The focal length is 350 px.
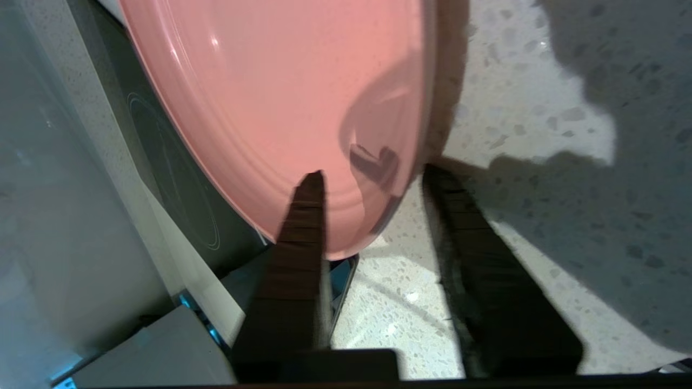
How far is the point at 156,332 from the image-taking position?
3.126ft
